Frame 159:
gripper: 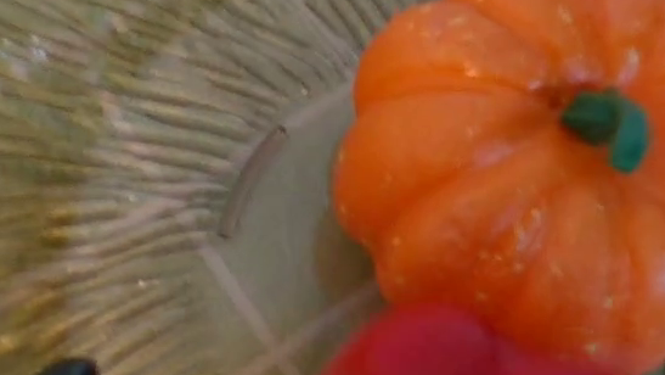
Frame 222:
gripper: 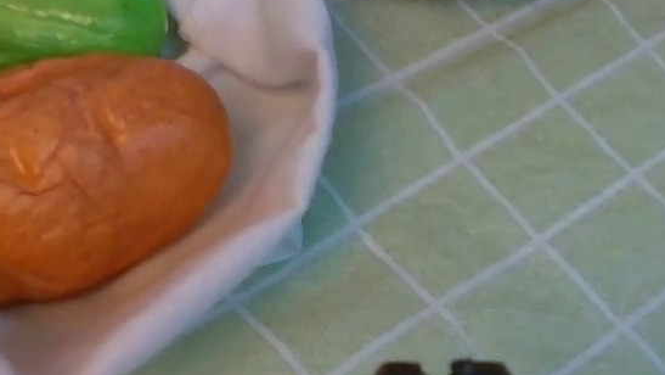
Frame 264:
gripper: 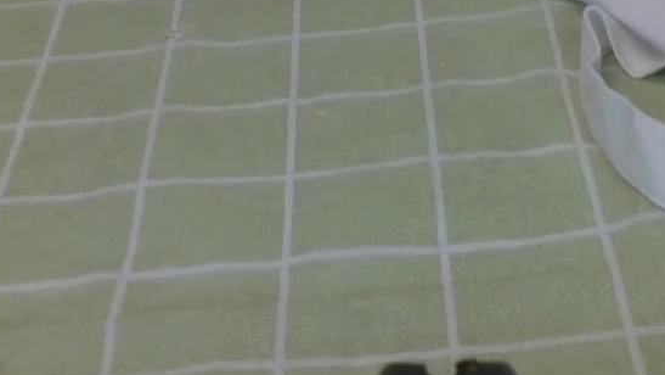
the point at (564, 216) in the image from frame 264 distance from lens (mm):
328
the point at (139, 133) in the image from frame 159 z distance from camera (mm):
239
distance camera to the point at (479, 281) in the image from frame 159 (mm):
193
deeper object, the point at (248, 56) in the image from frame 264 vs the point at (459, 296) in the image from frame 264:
point at (248, 56) in the image from frame 264
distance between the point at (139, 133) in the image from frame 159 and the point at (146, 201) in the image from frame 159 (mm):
15
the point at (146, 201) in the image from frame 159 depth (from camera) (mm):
236
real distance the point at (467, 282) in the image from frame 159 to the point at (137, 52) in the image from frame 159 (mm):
94
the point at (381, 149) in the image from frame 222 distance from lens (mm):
379
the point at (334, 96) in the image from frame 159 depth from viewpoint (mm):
243
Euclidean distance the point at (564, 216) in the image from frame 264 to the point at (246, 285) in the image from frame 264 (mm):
97
